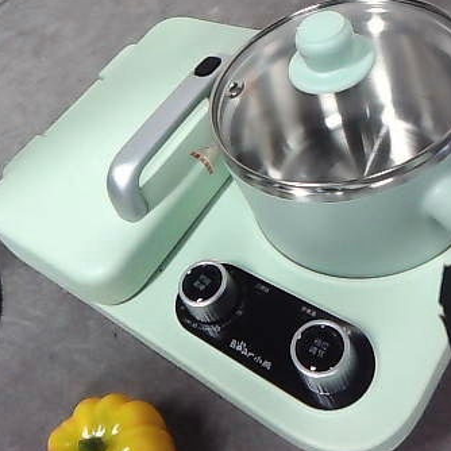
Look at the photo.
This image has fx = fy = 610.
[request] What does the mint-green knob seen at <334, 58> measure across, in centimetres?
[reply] 4.3
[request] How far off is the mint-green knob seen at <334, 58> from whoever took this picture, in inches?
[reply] 12.8
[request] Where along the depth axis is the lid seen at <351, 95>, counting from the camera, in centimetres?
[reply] 32.7
